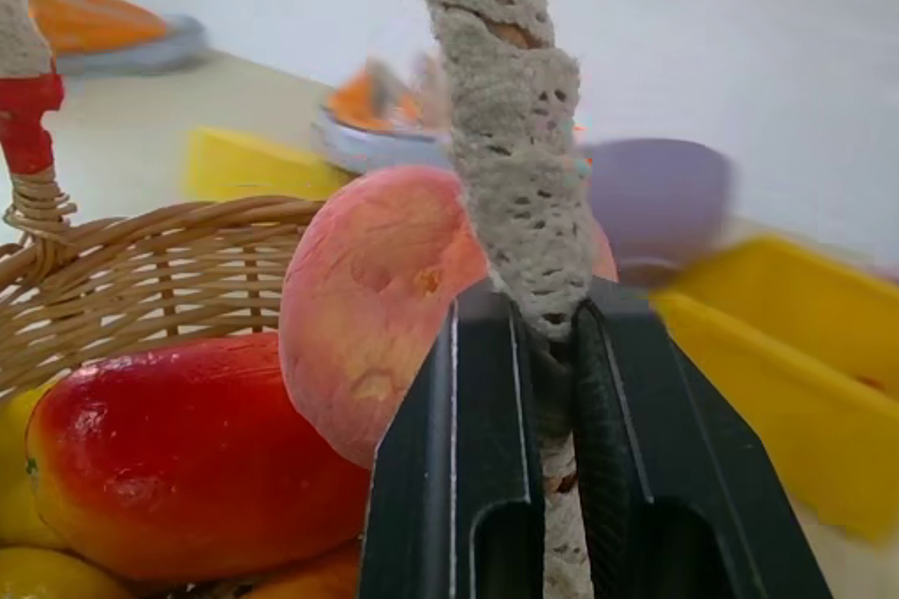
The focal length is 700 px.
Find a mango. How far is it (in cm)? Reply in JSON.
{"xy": [175, 460], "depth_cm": 18.2}
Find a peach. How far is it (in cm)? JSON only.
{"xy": [383, 261], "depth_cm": 13.1}
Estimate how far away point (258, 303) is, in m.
0.284
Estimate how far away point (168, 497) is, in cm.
18.0
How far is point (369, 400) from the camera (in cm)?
12.3
